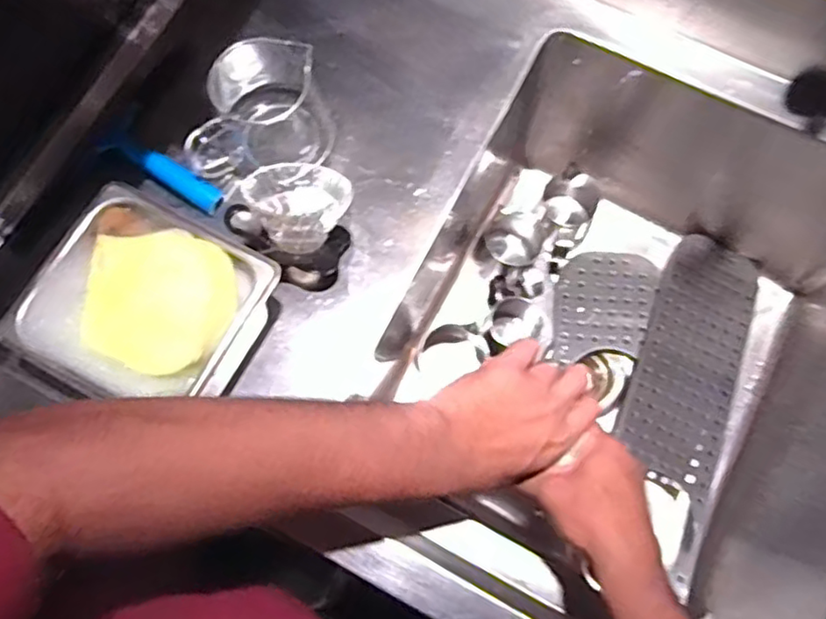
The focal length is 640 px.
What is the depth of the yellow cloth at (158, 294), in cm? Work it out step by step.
Endpoints: (82, 303), (237, 302)
Actual size: about 12.4 cm
Size in pixels = sqrt((237 - 82)^2 + (303 - 302)^2) = 155 px
Distance from the camera = focal length * actual size / size in pixels = 640 * 12.4 / 155 = 51.2 cm
